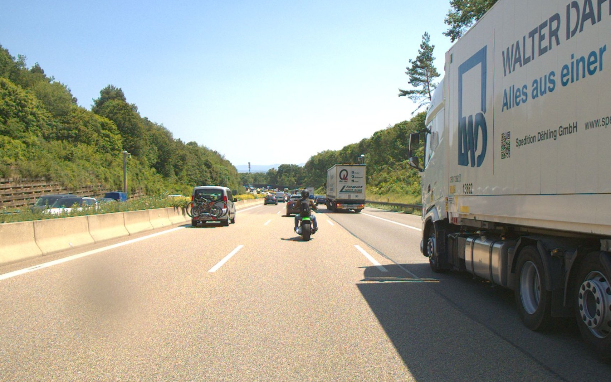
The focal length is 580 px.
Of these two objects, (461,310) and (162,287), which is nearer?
(461,310)

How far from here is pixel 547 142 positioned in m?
6.24

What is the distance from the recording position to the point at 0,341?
5.89 meters

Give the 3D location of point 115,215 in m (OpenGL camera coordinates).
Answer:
(-6.49, -0.79, -19.80)

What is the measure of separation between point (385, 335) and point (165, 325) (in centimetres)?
246

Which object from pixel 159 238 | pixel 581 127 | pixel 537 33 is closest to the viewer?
pixel 581 127

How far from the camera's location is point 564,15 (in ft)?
19.2

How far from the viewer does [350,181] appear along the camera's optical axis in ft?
159

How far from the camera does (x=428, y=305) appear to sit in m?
7.87

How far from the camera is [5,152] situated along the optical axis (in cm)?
6013

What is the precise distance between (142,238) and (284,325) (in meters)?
13.7

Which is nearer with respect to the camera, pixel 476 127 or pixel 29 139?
pixel 476 127

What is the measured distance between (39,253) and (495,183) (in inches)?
417

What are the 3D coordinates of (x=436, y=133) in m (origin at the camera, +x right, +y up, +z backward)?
(2.74, 1.14, -12.02)

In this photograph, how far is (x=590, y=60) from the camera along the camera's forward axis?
531 centimetres

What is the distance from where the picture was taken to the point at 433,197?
12.0m

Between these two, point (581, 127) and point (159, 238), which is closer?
point (581, 127)

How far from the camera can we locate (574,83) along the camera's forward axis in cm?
559

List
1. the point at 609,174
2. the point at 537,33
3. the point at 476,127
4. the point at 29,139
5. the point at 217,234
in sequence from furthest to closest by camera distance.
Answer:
the point at 29,139 → the point at 217,234 → the point at 476,127 → the point at 537,33 → the point at 609,174

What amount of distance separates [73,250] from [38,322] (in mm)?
8901

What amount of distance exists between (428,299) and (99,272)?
20.3 ft

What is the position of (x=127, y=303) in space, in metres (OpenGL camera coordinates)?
(-2.43, -1.46, -7.91)

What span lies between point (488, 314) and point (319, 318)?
2.20 m
